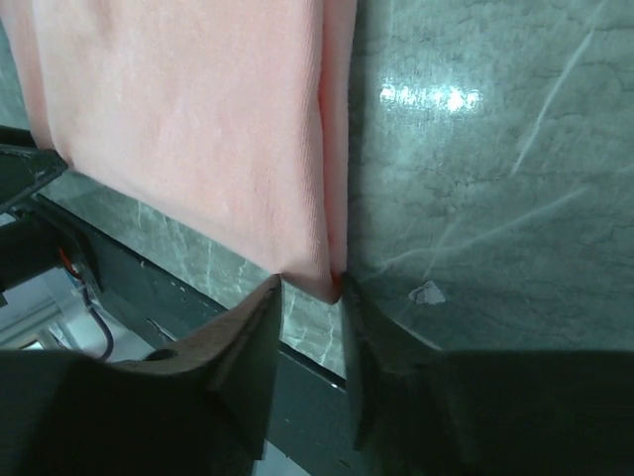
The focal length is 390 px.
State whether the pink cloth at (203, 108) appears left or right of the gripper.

left

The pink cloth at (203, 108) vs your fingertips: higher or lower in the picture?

higher

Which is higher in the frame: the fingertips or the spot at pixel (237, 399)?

the fingertips

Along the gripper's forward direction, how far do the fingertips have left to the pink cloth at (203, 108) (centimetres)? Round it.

4 cm

